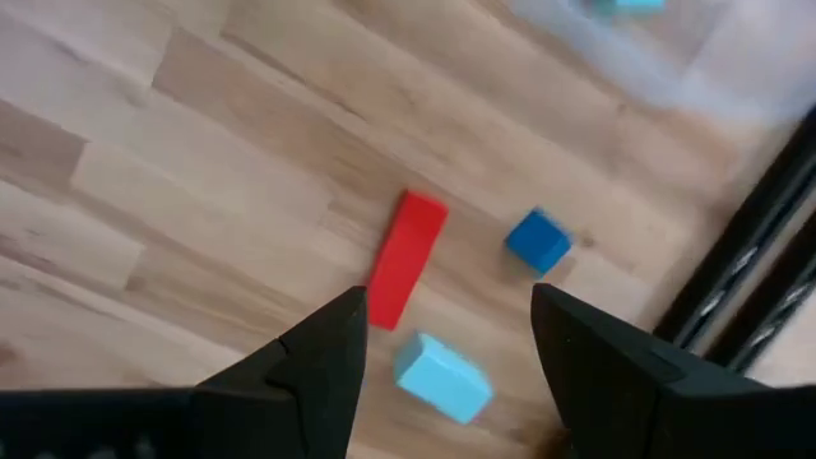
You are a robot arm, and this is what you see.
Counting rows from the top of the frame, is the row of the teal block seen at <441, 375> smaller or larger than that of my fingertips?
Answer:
Larger
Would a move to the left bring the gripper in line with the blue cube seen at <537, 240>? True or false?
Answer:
False
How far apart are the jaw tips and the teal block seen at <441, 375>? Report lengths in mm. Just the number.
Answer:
175
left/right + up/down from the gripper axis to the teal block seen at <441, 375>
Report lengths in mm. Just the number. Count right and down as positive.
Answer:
(6, 126)
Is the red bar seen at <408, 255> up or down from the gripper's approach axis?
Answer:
down
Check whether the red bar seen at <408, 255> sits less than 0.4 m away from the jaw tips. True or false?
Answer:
True
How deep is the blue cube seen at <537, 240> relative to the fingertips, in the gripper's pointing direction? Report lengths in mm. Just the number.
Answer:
158
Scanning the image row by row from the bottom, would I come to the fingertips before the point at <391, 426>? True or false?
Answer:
False
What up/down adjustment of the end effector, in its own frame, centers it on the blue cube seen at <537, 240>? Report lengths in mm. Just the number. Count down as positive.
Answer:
46
